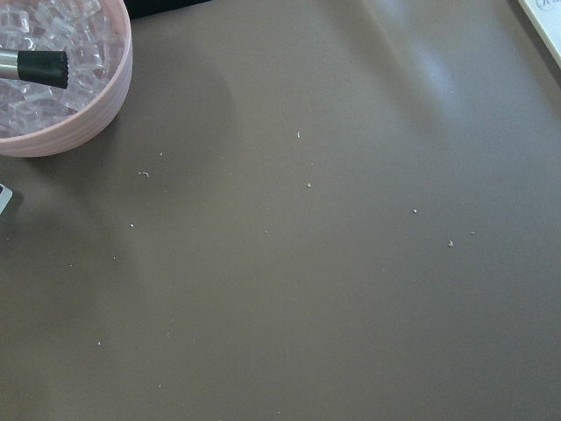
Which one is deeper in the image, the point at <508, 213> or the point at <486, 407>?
The point at <508, 213>.

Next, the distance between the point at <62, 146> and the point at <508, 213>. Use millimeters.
444 millimetres.

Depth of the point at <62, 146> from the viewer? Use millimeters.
354 millimetres.

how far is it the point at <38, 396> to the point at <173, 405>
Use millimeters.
115 millimetres.

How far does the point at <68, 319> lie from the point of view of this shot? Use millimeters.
366 millimetres.

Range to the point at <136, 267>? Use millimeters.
385 millimetres.

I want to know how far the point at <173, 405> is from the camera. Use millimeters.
352 millimetres.

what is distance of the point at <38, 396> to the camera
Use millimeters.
345 millimetres.

